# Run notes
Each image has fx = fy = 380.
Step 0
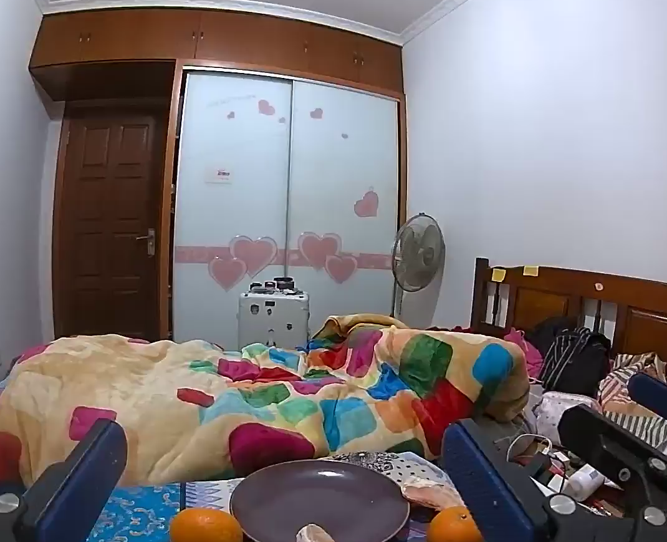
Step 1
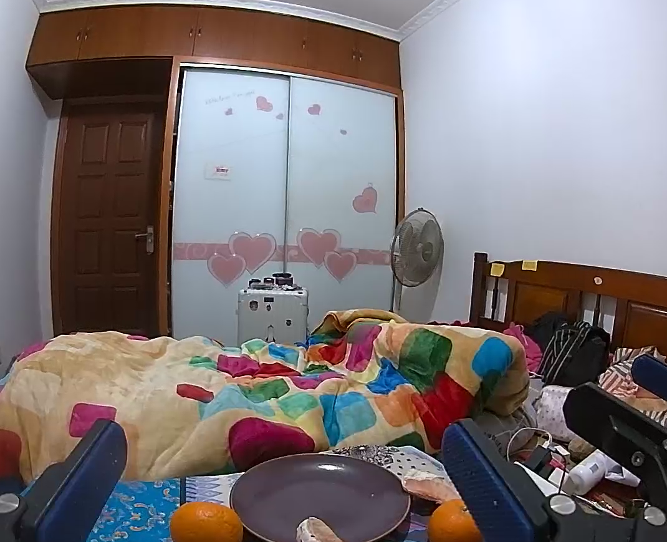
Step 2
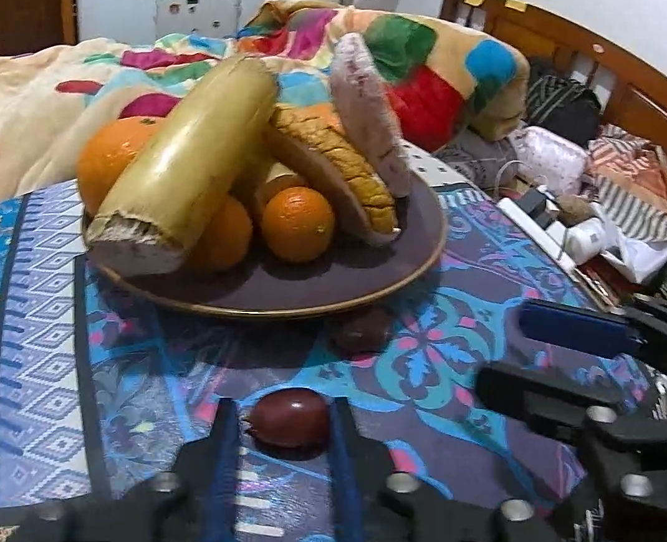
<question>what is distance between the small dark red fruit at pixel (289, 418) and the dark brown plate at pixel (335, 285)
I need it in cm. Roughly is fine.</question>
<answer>7 cm</answer>
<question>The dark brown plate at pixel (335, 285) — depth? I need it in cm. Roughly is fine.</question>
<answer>16 cm</answer>
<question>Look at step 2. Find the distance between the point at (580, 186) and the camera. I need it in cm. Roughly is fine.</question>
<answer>81 cm</answer>
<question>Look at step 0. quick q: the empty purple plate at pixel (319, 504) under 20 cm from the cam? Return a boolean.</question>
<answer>False</answer>
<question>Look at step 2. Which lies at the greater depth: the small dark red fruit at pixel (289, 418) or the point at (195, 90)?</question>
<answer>The point at (195, 90)</answer>
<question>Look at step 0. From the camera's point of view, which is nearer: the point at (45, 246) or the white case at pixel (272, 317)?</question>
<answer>The white case at pixel (272, 317)</answer>
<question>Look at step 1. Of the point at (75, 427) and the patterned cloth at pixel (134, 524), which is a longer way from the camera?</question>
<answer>The point at (75, 427)</answer>
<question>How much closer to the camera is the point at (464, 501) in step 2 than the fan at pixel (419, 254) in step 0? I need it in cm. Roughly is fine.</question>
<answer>192 cm</answer>
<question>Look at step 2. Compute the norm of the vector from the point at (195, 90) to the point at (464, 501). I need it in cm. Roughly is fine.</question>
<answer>18 cm</answer>
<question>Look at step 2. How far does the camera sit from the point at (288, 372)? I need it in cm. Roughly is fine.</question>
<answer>14 cm</answer>
